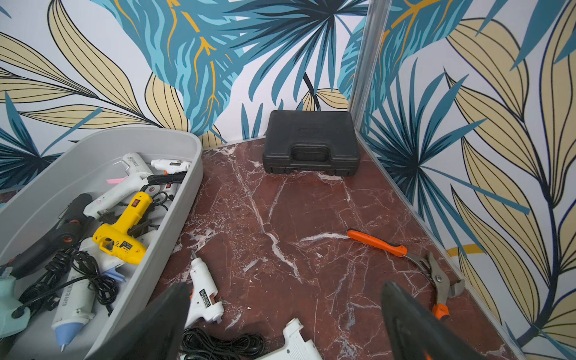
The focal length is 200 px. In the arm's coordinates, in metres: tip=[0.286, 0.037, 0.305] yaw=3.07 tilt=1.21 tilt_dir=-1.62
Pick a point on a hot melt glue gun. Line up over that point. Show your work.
Hot melt glue gun: at (117, 243)
Going straight down, the gripper lands at: (293, 351)
Error right in the picture ≈ -0.311 m
Error up in the picture ≈ 0.135 m
Picture right, in the arm's axes = (cos(yaw), sin(yaw)) = (cos(3.07), sin(3.07)) = (-0.997, 0.072)
Picture up, in the arm's axes = (-sin(yaw), cos(yaw)) = (-0.072, -0.997)
Move = error right × picture right + error up × picture up = -0.311 × (-0.997, 0.072) + 0.135 × (-0.072, -0.997) = (0.300, -0.157) m
New position = tip + move = (0.286, 0.037) + (0.300, -0.157) = (0.586, -0.120) m
Distance to move = √(0.300² + (-0.157)²) = 0.339 m
Lined up before moving (within 0.02 m)? 0.339 ≥ 0.02, so no
